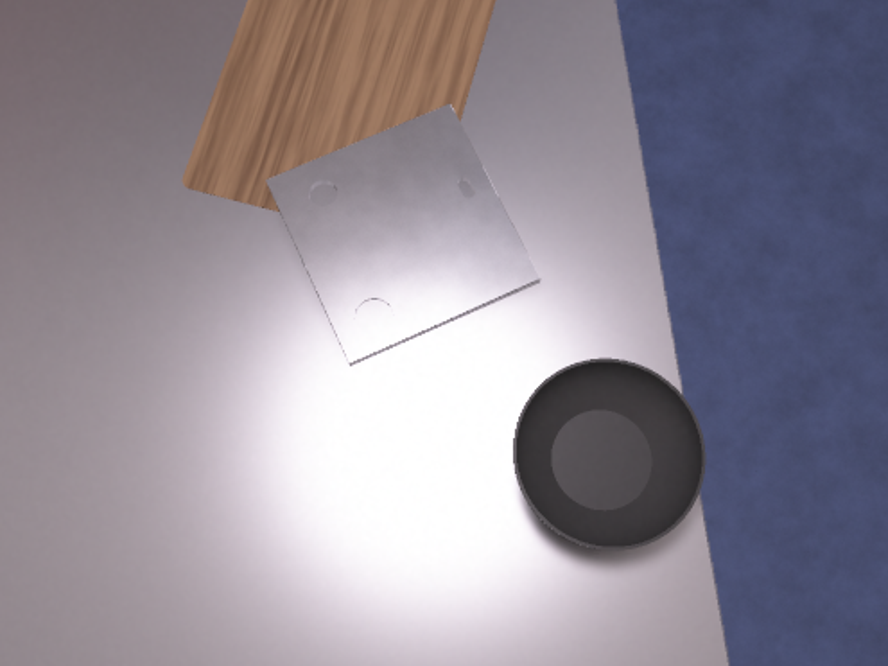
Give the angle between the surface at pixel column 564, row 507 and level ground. About 32°
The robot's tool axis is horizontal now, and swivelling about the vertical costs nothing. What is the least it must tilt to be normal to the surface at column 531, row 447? About 50°
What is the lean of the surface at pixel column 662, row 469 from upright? About 60°
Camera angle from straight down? About 16°
